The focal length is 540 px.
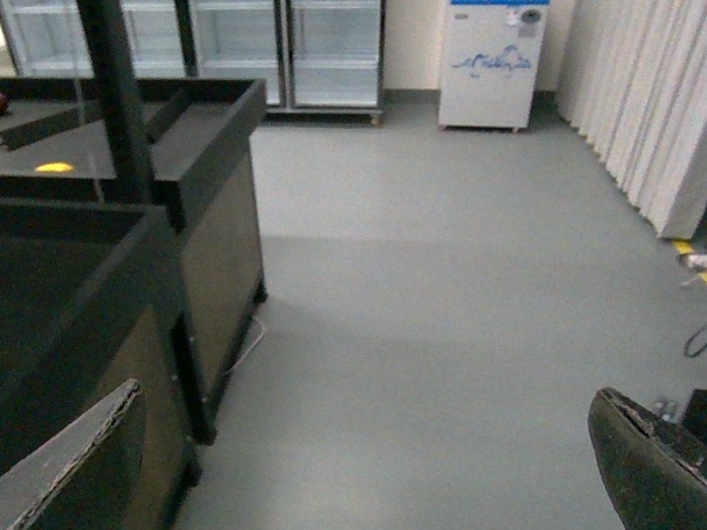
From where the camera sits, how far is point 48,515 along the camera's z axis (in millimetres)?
67

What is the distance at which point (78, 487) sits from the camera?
0.239 ft

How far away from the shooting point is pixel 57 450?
7.5cm

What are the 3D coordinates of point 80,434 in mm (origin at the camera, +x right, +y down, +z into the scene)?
(-41, 26, 79)

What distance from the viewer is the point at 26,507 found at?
2.53 inches

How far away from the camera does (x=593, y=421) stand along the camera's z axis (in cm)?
10.1

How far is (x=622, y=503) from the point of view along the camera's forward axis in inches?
3.57

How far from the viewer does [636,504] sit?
87 millimetres

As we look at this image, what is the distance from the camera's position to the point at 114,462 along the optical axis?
0.271 feet

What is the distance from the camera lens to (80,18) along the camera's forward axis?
0.806 metres
